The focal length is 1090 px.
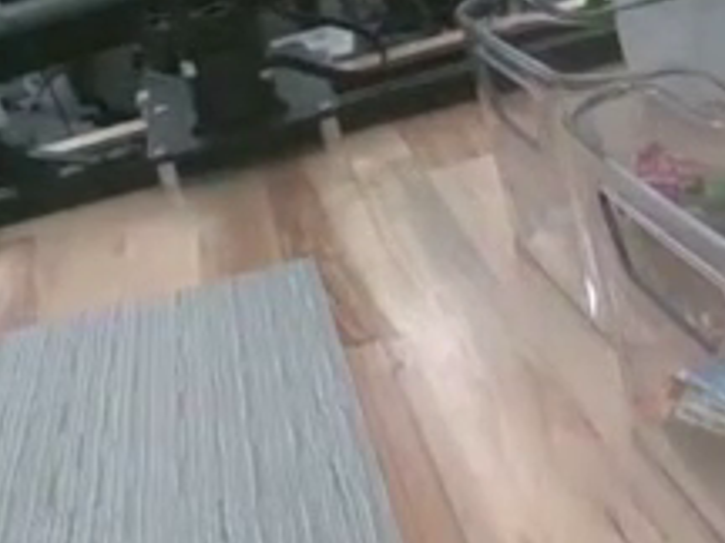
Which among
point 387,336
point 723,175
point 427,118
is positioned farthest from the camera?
point 427,118

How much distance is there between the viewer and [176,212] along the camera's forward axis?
26.29 inches

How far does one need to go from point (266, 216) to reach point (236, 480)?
0.853 ft

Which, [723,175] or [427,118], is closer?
[723,175]

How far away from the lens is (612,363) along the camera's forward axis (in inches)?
16.67

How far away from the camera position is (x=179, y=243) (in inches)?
24.48

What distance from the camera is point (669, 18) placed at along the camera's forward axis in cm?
59.5

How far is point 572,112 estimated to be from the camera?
0.35m

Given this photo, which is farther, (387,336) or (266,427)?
(387,336)

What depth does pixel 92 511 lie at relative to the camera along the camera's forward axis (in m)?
0.39

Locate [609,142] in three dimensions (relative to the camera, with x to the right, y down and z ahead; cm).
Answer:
(7.2, -3.8, 36.4)

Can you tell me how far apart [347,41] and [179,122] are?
0.17 meters

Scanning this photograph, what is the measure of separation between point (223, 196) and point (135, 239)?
0.06 metres

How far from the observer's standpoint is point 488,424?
0.40 metres

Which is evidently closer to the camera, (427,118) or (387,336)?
(387,336)

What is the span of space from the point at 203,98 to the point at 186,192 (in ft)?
0.20

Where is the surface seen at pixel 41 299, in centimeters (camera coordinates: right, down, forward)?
(-17.6, 1.4, 58.5)

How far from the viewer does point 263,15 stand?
0.71m

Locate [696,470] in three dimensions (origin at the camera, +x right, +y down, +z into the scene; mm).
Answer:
(100, 62, 358)

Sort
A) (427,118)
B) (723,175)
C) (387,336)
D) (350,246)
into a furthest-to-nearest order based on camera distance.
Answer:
(427,118) > (350,246) > (387,336) > (723,175)

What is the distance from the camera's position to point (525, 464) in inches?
14.78

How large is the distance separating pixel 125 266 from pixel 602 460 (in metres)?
0.32

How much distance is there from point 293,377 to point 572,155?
0.518ft
